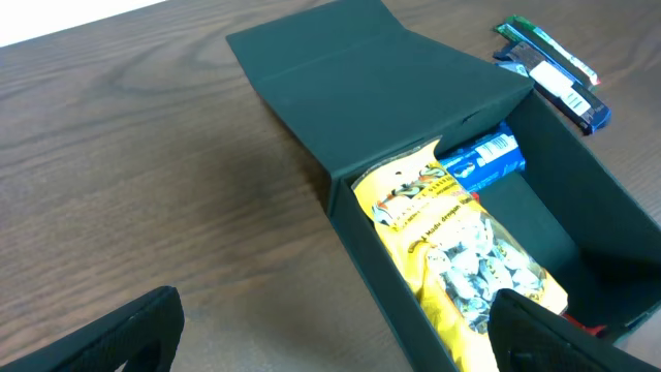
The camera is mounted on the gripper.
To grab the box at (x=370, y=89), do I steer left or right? Right!
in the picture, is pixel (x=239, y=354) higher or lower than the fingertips Pixel (x=239, y=354) is lower in the picture.
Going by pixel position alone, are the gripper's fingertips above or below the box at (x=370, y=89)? In the image, the gripper's fingertips are below the box at (x=370, y=89).
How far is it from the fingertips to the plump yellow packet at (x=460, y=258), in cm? 16.3 cm, roughly.
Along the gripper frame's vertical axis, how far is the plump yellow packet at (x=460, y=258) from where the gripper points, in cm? Move 7.4 cm down.
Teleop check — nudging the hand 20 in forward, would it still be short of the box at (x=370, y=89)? Nope.
